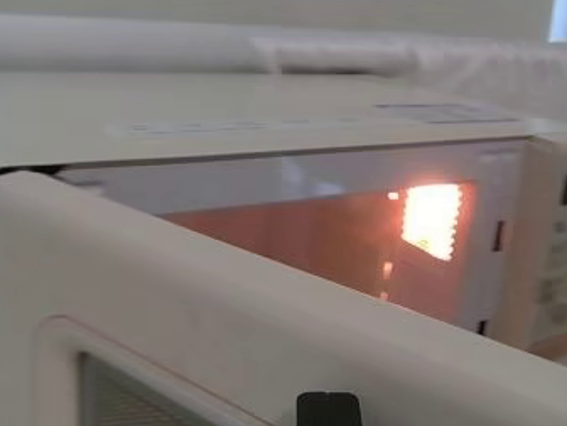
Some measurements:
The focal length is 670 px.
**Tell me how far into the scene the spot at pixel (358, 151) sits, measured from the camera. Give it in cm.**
37.2 cm

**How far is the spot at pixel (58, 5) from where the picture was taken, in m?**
0.633 m

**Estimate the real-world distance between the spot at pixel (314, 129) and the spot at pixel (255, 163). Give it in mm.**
78 mm

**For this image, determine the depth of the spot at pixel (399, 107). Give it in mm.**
510 mm

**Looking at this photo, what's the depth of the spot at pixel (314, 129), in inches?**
15.8 in

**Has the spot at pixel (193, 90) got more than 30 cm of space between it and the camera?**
yes

